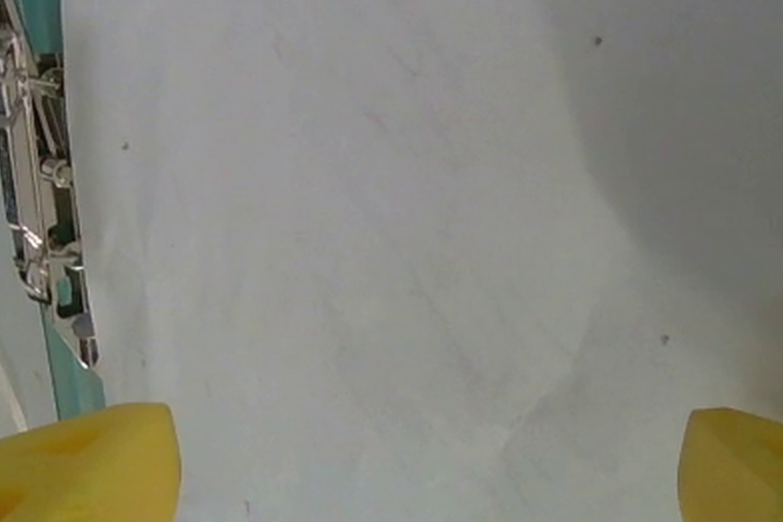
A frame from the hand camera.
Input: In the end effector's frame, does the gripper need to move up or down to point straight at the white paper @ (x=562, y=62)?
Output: Up
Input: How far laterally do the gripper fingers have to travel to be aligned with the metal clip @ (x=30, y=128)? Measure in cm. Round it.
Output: Left: 10cm
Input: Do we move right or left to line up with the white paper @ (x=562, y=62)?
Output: Right
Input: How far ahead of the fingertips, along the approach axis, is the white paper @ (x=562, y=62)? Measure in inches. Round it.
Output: About 1in
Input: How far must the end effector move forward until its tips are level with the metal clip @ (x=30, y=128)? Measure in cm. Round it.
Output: About 12cm
